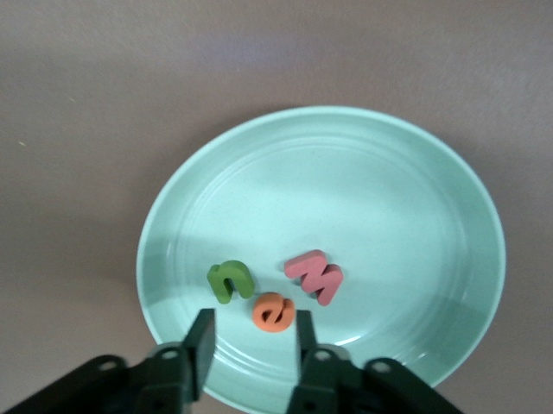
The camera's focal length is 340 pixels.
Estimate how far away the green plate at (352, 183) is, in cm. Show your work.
Physical size ≈ 19.1 cm
Edges: (138, 286), (500, 223)
Size in pixels = √((500 - 138)² + (286 - 223)²) = 367 px
Depth = focal length · physical size / size in pixels = 340 · 19.1 / 367 = 17.7 cm
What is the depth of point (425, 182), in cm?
17.7
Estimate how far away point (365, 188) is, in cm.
18.4
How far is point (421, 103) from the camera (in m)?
0.173
